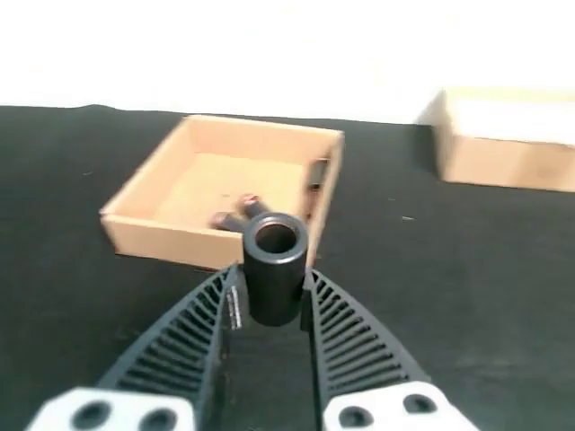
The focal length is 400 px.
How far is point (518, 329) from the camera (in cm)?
27.3
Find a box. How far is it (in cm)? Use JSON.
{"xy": [145, 202], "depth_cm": 34.2}
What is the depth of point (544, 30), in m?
0.41
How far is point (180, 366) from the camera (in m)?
0.09
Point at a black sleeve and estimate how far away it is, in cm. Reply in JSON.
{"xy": [273, 262], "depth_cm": 10.7}
